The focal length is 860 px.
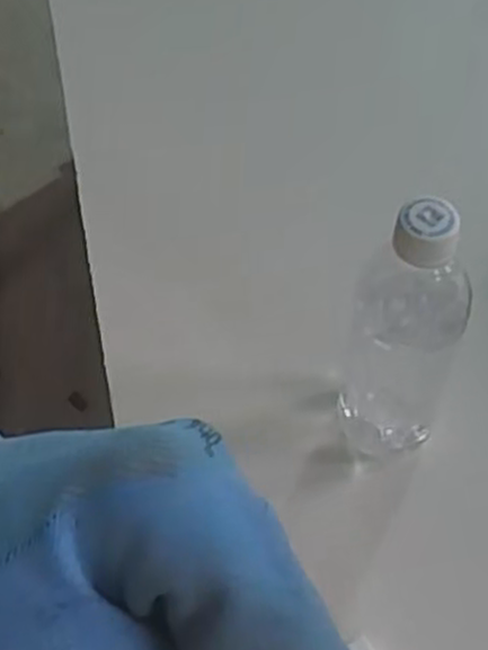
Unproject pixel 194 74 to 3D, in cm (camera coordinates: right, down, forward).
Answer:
(-6.0, -30.2, 101.1)

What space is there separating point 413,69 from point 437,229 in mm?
618

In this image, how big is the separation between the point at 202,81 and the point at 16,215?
85.3 cm

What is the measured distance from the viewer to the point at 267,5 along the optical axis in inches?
37.64

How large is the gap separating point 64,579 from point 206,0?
2.904 feet

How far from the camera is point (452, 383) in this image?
2.026 ft

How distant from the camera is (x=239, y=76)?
3.285 ft

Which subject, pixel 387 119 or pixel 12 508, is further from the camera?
pixel 387 119

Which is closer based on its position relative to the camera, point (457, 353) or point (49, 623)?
point (49, 623)

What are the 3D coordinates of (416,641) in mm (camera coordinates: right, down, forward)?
(105, 192, 543)

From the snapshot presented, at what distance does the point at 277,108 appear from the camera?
101.5 cm

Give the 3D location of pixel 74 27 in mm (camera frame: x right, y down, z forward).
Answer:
(-201, -354, 991)

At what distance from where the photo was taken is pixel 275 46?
977mm

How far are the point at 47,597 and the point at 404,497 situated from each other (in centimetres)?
42.9

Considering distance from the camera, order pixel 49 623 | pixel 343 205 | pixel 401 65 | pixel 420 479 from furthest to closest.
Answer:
pixel 343 205 > pixel 401 65 > pixel 420 479 > pixel 49 623

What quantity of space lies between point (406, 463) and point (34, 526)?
433 mm

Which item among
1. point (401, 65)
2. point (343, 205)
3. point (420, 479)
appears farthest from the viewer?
point (343, 205)

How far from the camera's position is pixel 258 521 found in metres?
0.192

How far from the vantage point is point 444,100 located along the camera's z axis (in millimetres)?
981

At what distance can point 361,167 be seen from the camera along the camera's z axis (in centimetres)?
103.8

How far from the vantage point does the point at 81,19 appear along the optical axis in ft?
3.228

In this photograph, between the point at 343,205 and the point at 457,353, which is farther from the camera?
the point at 343,205

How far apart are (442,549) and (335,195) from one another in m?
0.576
